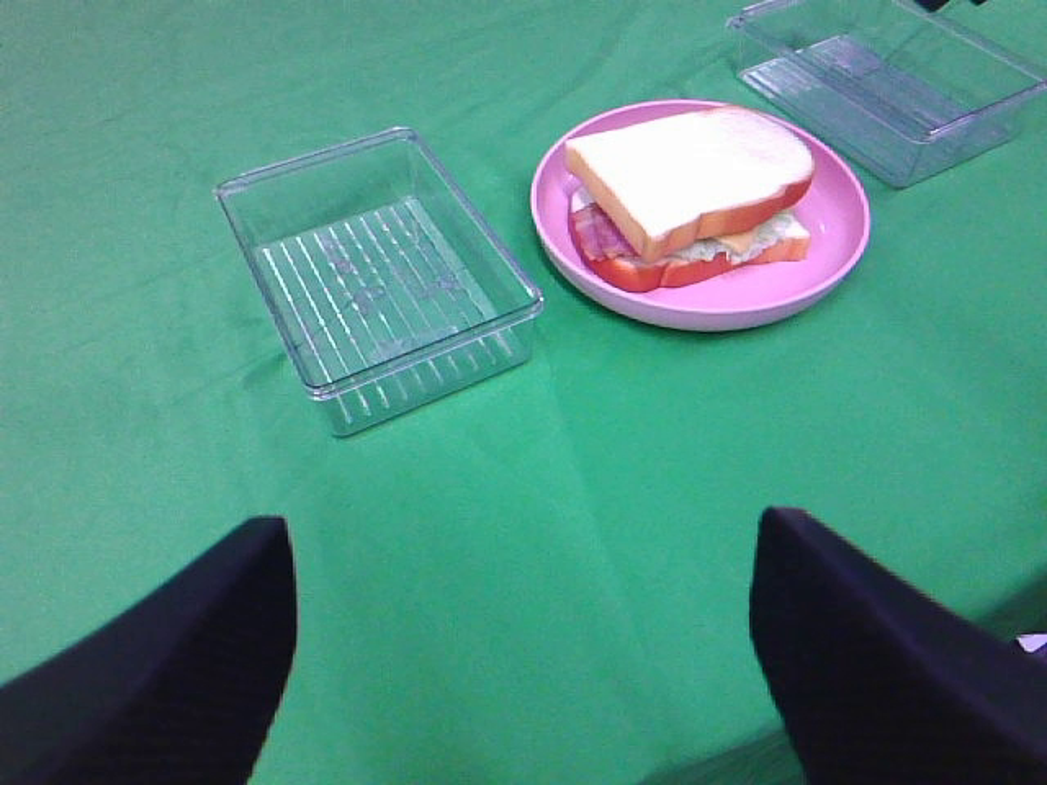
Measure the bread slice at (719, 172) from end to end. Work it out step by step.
Actual size: about 13.6 cm
Edge pixels: (598, 203), (809, 150)
Size in pixels = sqrt((809 - 598)^2 + (203 - 150)^2) = 218 px
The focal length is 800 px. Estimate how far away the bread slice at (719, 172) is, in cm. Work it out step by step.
Depth = focal length * actual size / size in pixels = 800 * 13.6 / 218 = 49.9 cm
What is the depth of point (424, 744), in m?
0.334
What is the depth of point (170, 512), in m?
0.407
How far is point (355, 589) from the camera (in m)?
0.379
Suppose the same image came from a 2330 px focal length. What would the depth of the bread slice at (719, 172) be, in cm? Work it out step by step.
Depth = focal length * actual size / size in pixels = 2330 * 13.6 / 218 = 145.4 cm
